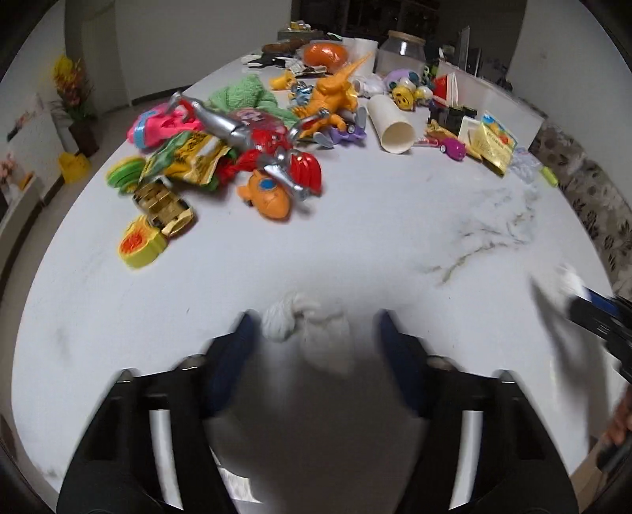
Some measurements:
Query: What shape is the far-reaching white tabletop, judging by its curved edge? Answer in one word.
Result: Rounded
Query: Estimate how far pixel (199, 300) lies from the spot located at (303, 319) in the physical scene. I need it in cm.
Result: 6 cm
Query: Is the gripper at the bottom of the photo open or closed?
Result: It is open.
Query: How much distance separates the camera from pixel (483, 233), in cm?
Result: 18 cm
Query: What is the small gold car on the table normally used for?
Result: It is a toy that children play with by rolling it around.
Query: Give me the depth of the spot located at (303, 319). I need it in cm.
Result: 13 cm
